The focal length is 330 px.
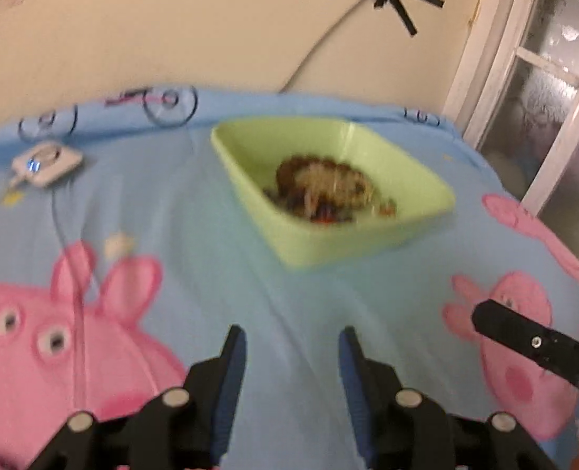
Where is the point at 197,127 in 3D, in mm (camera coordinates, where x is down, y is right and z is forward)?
(-136, -114, 379)

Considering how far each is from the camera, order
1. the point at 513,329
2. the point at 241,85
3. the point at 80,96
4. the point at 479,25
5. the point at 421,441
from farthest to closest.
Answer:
the point at 479,25 → the point at 241,85 → the point at 80,96 → the point at 513,329 → the point at 421,441

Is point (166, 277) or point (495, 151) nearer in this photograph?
point (166, 277)

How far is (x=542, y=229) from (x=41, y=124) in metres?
0.670

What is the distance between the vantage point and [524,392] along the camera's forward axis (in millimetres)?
174

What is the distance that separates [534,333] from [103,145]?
0.418 meters

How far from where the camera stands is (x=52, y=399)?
0.123 metres

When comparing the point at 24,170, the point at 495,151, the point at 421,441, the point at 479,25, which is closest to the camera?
the point at 421,441

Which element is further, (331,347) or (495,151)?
(495,151)

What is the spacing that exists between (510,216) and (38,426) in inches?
20.51

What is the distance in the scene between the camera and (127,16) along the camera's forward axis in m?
0.285

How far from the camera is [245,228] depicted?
25.4cm

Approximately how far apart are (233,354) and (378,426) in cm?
5.0

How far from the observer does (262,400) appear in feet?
0.503

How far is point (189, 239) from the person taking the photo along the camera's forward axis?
0.766 ft

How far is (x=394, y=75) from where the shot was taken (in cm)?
50.4

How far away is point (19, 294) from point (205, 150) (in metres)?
0.238

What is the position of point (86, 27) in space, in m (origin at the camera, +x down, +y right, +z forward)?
(-0.250, -0.234, 0.268)

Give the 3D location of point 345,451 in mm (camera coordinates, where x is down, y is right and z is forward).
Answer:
(109, 29, 137)

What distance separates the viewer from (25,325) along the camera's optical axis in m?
0.149

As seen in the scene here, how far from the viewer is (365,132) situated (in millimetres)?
332

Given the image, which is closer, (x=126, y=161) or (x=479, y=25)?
(x=126, y=161)

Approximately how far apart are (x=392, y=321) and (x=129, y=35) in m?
0.410
